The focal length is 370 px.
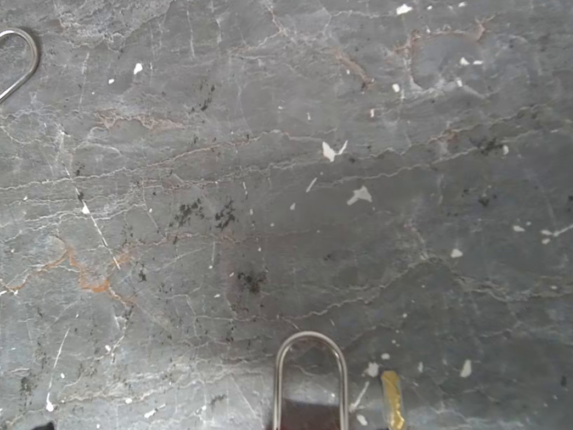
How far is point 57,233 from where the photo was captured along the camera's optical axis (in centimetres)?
17.7

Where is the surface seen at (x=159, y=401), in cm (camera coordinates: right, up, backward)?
(-6.0, -8.2, -16.3)

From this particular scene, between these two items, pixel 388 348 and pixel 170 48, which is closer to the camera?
pixel 388 348

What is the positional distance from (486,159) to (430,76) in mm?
44

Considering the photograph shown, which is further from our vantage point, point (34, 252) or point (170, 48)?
point (170, 48)

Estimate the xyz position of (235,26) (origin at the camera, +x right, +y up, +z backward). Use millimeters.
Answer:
(-29, 94, -201)

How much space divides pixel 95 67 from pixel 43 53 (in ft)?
0.119

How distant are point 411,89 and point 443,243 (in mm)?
70

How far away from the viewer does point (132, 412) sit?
161 millimetres

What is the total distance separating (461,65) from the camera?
197 millimetres

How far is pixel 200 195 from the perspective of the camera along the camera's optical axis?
0.599 feet

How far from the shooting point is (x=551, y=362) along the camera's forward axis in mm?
172

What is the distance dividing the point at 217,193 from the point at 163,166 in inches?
1.26

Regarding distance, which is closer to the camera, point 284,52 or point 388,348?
point 388,348

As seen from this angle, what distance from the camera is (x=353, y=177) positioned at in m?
0.186

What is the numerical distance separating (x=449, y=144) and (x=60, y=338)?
0.677ft

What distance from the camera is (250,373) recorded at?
167 millimetres

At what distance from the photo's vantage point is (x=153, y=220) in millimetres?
179

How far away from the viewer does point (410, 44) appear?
199 millimetres

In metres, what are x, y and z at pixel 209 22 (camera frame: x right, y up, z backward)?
(-0.043, 0.098, -0.201)

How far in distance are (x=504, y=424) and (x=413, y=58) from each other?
0.508ft
